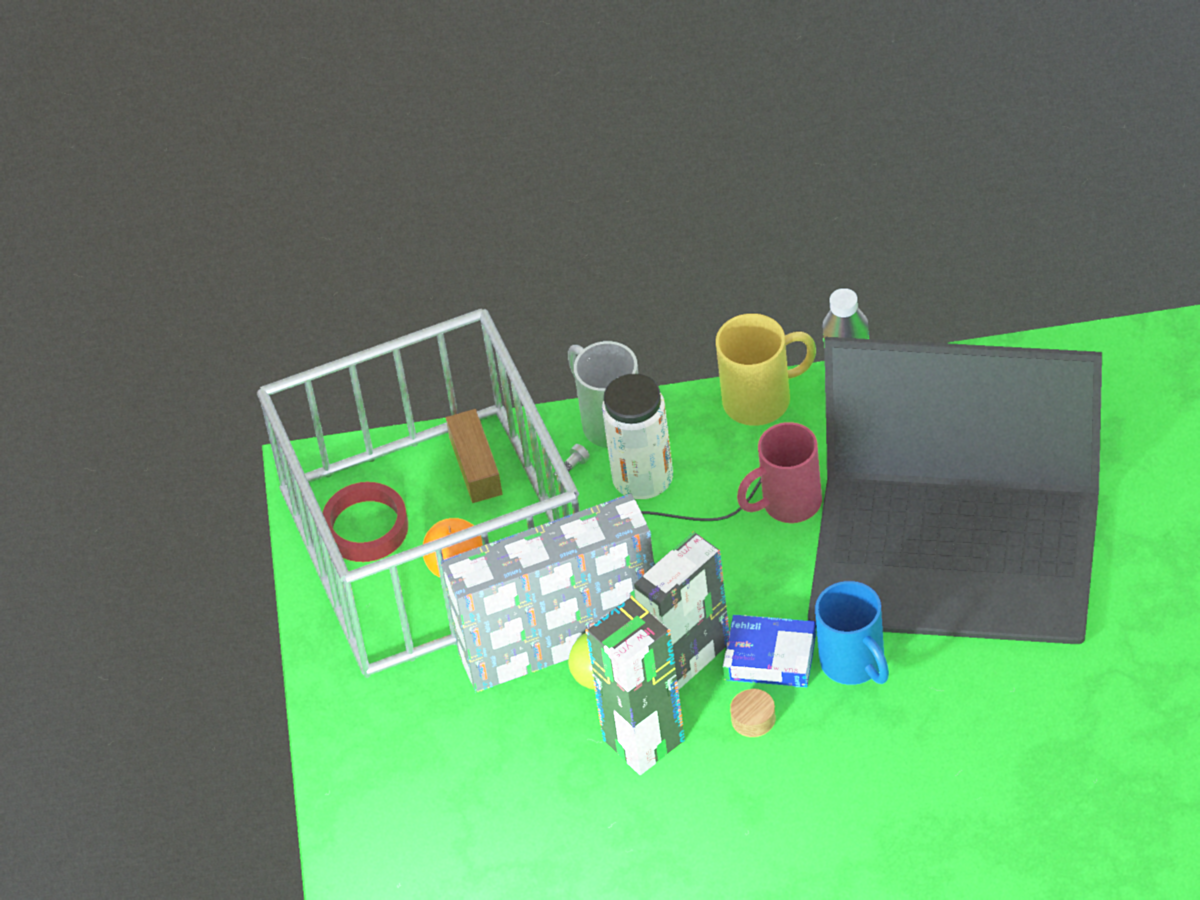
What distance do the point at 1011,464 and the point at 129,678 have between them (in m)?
1.44

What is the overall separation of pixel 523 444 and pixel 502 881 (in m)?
0.55

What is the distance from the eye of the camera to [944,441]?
5.00 m

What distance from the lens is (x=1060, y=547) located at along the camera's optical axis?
4.97m

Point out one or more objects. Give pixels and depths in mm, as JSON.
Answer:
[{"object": "box", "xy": [635, 684], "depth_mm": 4726}]

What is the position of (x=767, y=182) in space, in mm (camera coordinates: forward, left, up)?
(6358, -235, 376)

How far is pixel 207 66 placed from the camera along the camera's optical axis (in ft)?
21.63

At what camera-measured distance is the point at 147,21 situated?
21.854 feet

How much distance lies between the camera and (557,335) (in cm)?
621.9

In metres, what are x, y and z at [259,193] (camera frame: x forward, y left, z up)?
(6.431, 0.484, 0.364)

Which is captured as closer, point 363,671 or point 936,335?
point 363,671

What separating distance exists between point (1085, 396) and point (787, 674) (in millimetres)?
448

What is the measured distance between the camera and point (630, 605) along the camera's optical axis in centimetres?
473.1

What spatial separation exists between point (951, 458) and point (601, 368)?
1.359 ft

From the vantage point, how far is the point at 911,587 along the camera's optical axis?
4.95 m

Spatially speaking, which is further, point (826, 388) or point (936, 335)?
point (936, 335)

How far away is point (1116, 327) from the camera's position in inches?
203.50

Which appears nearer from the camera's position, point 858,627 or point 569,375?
point 858,627
